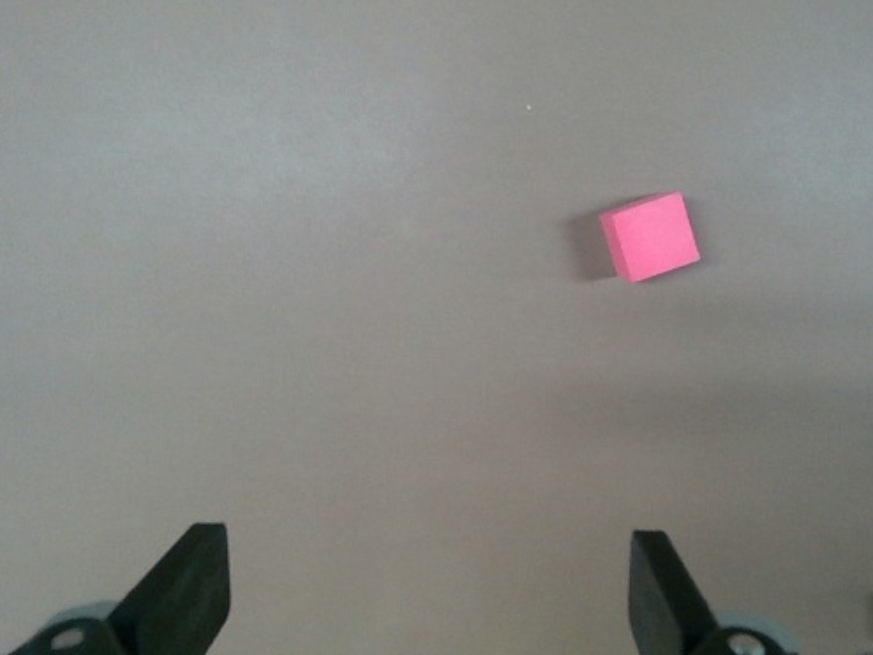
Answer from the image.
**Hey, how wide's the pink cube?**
6.7 cm

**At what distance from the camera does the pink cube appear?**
56.3 cm

